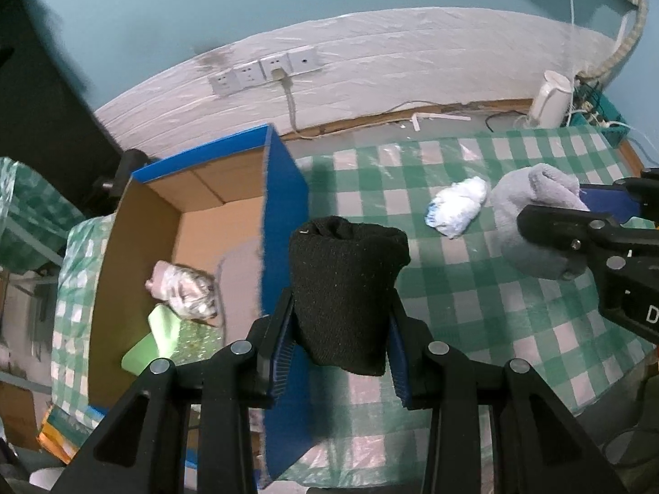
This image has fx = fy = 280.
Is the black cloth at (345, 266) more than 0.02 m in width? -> yes
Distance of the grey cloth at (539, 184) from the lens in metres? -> about 0.105 m
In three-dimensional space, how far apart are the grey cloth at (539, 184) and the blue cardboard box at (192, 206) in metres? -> about 0.408 m
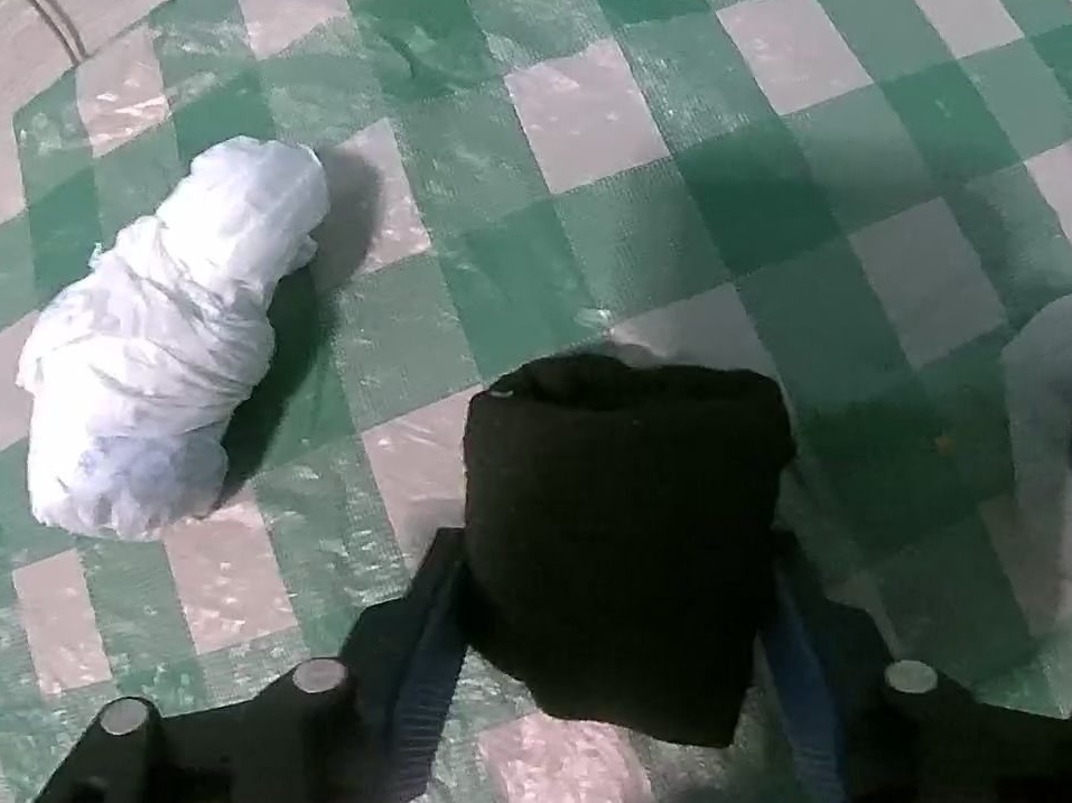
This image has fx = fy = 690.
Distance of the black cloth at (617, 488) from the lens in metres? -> about 0.103 m
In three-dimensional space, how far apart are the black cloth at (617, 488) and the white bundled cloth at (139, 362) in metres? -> about 0.091 m
